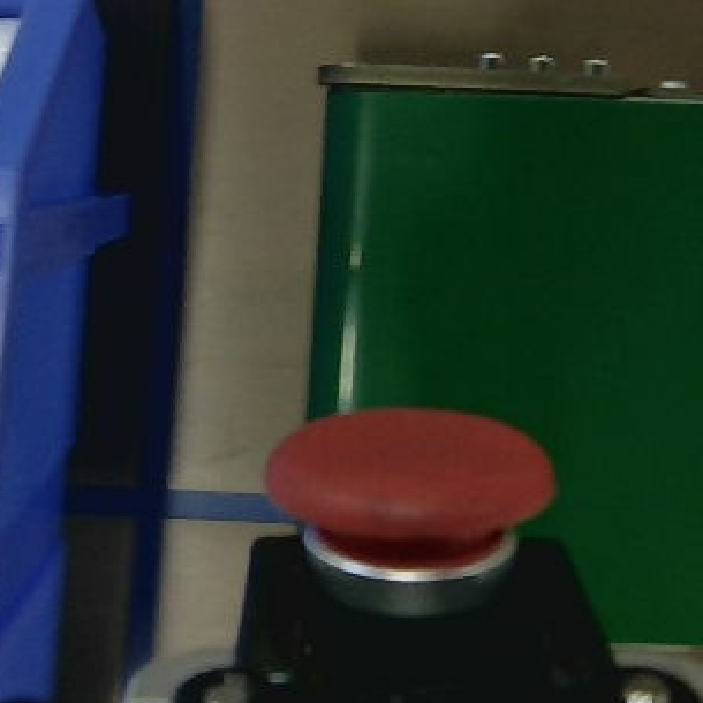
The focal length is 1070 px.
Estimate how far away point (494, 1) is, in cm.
35.2
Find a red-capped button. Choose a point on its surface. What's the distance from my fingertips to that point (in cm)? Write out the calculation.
Where the fingertips would meet: pixel (423, 602), depth ≈ 16.0 cm
Red-capped button: pixel (413, 489), depth ≈ 13.4 cm
Ahead = object depth − fingertip depth = 13.4 − 16.0 = -2.6 cm
Right of the fingertips ≈ -0.3 cm
Down from the fingertips ≈ -2.3 cm
Distance = √(ahead² + right² + down²) = √((-2.6)² + (-0.3)² + (-2.3)²) = 3.5 cm
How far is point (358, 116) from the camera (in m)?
0.285
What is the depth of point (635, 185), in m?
0.288
